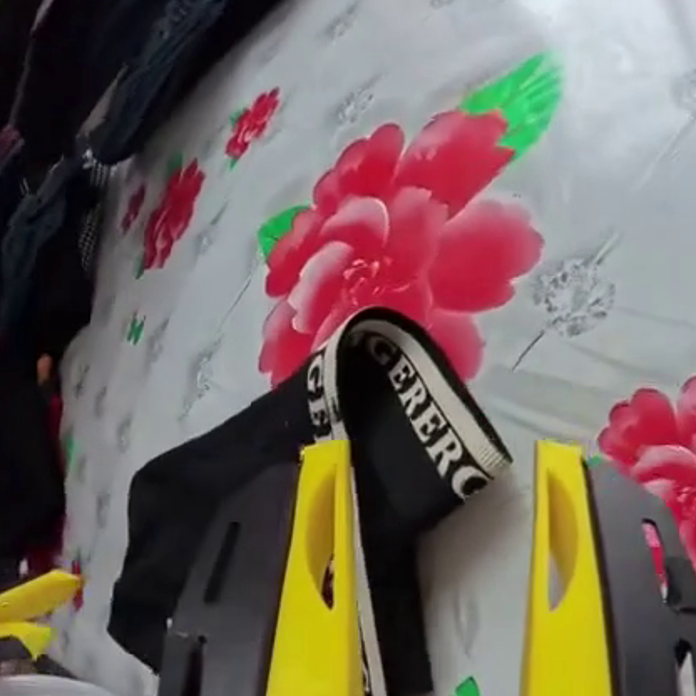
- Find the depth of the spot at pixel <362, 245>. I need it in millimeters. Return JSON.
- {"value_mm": 315}
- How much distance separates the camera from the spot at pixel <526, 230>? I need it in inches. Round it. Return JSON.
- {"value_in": 9}
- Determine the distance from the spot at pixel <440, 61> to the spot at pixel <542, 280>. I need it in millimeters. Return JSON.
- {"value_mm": 207}
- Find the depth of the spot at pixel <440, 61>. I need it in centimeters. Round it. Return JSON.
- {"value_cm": 32}
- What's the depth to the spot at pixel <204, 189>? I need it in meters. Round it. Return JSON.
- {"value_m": 0.55}
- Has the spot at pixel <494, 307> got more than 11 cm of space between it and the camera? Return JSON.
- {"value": true}
